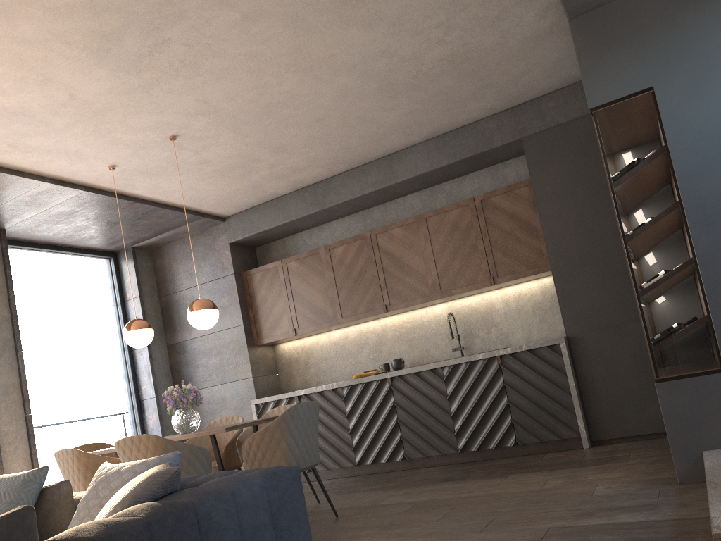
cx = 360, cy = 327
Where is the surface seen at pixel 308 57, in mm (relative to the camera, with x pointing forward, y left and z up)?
(4112, 342, 1786)

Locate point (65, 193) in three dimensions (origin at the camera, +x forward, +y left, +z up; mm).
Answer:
(5423, 2576, 1170)

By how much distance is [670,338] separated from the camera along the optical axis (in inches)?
136

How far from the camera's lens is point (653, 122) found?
3.49 m

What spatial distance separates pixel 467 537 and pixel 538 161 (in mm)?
3540

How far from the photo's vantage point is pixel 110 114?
14.3ft

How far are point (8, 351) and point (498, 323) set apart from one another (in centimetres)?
466

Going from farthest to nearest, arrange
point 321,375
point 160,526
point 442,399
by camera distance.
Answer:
1. point 321,375
2. point 442,399
3. point 160,526

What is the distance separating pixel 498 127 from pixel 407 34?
182 centimetres

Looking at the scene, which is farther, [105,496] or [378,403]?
[378,403]

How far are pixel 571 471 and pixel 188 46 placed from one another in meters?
3.74

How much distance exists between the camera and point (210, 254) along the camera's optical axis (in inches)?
284

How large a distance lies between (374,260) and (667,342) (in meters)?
3.39

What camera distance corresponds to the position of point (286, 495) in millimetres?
2632

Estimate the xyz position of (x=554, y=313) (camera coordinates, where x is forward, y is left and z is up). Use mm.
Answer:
(5879, -1834, 136)

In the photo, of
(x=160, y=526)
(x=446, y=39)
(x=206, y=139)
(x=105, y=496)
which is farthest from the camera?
(x=206, y=139)

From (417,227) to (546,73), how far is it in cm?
181

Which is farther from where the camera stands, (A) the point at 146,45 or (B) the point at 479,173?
(B) the point at 479,173

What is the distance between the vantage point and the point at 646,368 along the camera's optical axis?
505cm

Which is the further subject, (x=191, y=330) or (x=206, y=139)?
(x=191, y=330)

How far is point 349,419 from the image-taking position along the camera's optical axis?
6275mm

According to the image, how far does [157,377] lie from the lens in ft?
24.0

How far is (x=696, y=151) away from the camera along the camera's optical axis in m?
3.39
